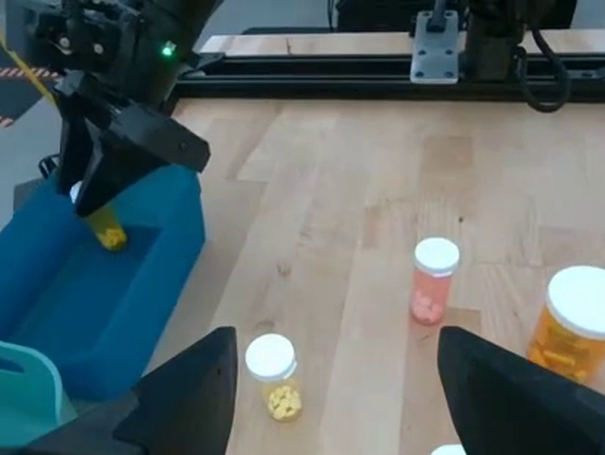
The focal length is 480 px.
left/right shift for the small bottle @ (269, 353) ... 0.025 meters left
the small bottle @ (269, 353) distance to camera ... 0.253 meters
Aim at the small bottle @ (269, 353) image vertical direction ... down
